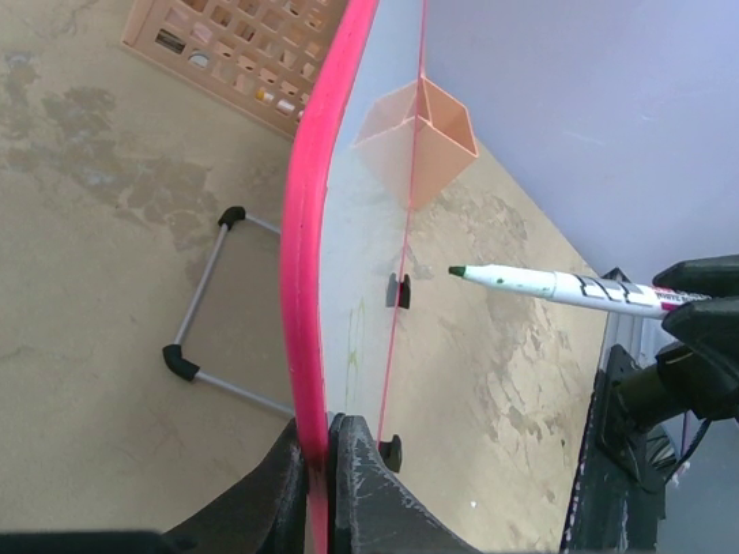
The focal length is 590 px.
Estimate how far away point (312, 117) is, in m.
0.096
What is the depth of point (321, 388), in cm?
11.0
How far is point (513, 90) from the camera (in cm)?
83.6
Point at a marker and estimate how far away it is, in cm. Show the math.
Location: (611, 296)
Opposite edges: (449, 269), (678, 306)
Size in pixels = sqrt((678 - 449)^2 + (306 - 269)^2) = 232 px
Physical size ≈ 7.6 cm
Distance from the camera = focal length * physical size / size in pixels = 590 * 7.6 / 232 = 19.3 cm
